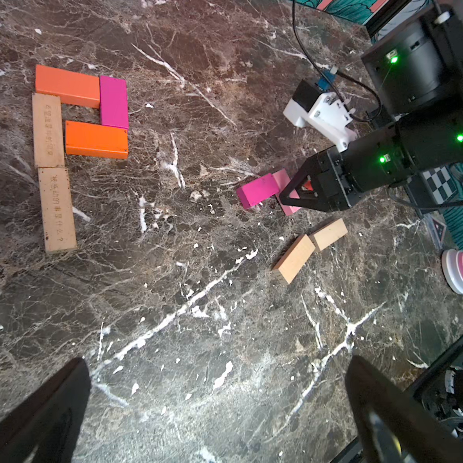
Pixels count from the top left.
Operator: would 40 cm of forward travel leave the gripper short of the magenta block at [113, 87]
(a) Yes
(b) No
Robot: b
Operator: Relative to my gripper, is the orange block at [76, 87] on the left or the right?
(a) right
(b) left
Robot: b
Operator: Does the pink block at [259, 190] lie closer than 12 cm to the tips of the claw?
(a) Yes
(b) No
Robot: b
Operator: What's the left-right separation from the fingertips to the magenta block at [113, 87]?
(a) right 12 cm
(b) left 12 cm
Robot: b
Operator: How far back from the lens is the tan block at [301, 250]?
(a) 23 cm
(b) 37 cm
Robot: b
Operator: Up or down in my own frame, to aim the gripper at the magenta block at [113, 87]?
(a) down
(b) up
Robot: b
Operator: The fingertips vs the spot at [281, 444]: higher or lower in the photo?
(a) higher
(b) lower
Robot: a
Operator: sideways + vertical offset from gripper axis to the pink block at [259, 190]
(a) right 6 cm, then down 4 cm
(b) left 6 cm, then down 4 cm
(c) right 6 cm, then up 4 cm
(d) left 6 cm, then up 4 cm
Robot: a
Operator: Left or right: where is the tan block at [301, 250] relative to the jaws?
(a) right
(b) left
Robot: a
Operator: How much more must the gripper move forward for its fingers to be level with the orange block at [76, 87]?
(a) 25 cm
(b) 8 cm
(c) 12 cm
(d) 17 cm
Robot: a
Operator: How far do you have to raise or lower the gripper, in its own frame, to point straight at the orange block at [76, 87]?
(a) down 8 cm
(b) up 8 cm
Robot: b
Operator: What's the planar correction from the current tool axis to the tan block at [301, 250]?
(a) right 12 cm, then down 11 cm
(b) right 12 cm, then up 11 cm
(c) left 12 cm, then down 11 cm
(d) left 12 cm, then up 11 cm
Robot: a
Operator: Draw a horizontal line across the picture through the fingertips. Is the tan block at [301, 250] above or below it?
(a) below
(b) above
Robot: b
